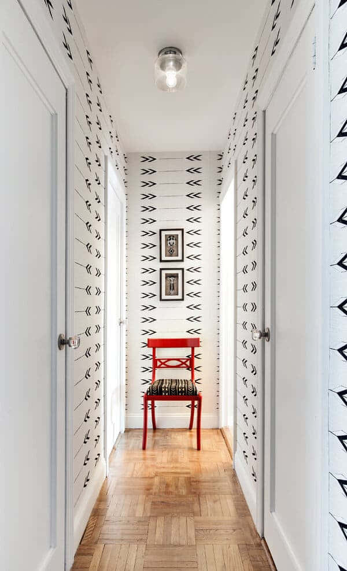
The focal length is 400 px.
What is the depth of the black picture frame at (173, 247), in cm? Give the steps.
Opposite edges: (171, 228), (171, 261)
Real size ≈ 30.6 cm
Apparent size = 261 - 228 = 33 px
Distance from the camera = focal length × real size / apparent size = 400 × 30.6 / 33 = 370.9 cm
